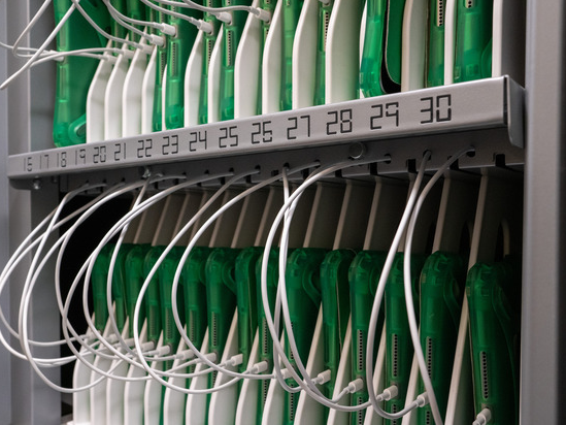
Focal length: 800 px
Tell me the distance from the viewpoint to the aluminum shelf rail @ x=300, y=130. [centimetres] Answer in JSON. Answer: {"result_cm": 76.0}
